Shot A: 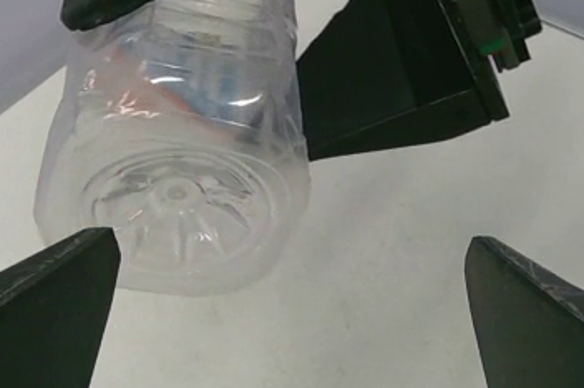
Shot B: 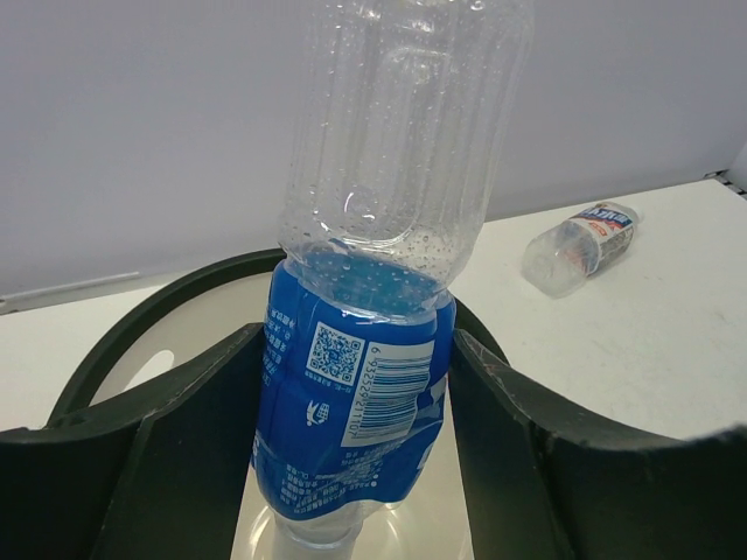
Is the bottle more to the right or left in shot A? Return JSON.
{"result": "left"}
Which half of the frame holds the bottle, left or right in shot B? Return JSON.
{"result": "right"}
